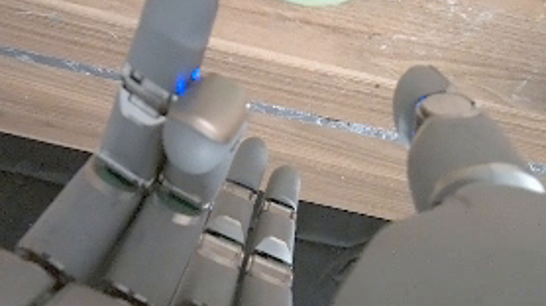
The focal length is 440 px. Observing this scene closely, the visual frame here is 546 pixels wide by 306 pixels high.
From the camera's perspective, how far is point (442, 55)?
0.270m

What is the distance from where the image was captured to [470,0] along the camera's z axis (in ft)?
0.749

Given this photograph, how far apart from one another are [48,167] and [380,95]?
1.489ft

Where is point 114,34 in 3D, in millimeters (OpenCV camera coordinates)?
(-111, -75, 306)

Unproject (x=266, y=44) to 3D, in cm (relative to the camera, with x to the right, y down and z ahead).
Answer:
(-0.6, -6.2, 28.8)

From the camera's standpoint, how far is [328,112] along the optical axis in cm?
36.1

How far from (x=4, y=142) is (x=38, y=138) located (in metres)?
0.052

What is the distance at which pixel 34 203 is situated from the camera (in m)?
0.556

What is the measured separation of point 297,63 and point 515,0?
124mm

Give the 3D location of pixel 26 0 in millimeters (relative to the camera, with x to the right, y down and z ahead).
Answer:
(-161, -90, 285)

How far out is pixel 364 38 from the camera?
0.267 m

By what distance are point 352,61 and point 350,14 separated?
1.69 inches

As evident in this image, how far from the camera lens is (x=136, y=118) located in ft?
0.328

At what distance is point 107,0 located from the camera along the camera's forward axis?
272 mm

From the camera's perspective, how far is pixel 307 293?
23.08 inches

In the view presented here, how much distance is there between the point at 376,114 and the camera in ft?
1.152

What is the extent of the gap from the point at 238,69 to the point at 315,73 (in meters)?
0.054
